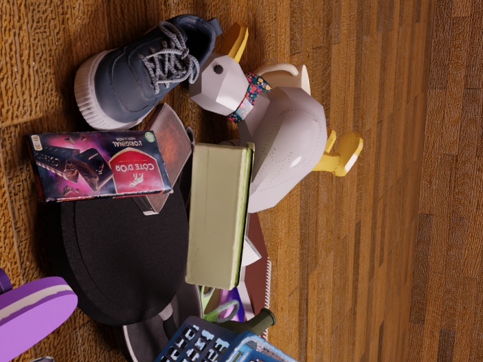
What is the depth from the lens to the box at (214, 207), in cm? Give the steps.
Edges: (224, 145), (211, 287)
Actual size parallel to the image plane ≈ 18.8 cm
Size in the image = √((224 - 211)² + (287 - 145)²) = 143 px
Focal length ≈ 630 px
Distance = focal length × actual size / size in the image = 630 × 18.8 / 143 = 82.8 cm
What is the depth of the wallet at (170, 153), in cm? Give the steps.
Edges: (168, 104), (148, 215)
Actual size parallel to the image plane ≈ 13.2 cm
Size in the image = √((168 - 148)² + (215 - 104)²) = 113 px
Distance = focal length × actual size / size in the image = 630 × 13.2 / 113 = 73.6 cm
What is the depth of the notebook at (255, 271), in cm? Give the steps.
Edges: (255, 213), (250, 316)
Actual size parallel to the image plane ≈ 17.6 cm
Size in the image = √((255 - 250)² + (316 - 213)²) = 103 px
Distance = focal length × actual size / size in the image = 630 × 17.6 / 103 = 107.7 cm
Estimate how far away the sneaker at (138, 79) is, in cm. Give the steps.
Edges: (77, 105), (221, 32)
Actual size parallel to the image plane ≈ 18.4 cm
Size in the image = √((221 - 77)² + (105 - 32)²) = 161 px
Distance = focal length × actual size / size in the image = 630 × 18.4 / 161 = 72.0 cm
